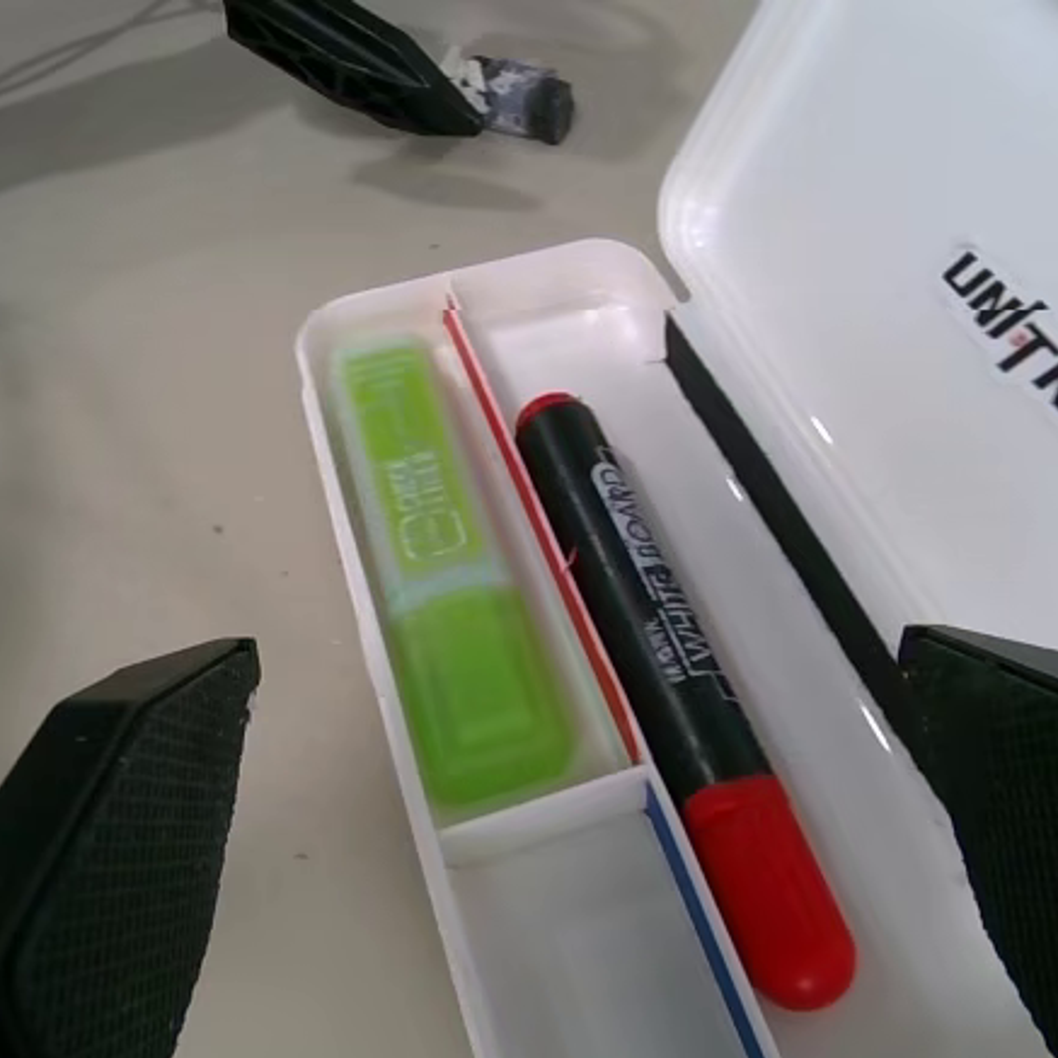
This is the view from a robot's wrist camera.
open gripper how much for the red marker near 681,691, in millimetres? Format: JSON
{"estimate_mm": 17}

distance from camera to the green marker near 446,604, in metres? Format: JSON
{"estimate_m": 0.182}

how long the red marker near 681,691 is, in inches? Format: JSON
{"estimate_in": 5.0}

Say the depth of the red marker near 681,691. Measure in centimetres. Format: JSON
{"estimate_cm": 16.7}

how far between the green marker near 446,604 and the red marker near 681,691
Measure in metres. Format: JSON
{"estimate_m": 0.047}

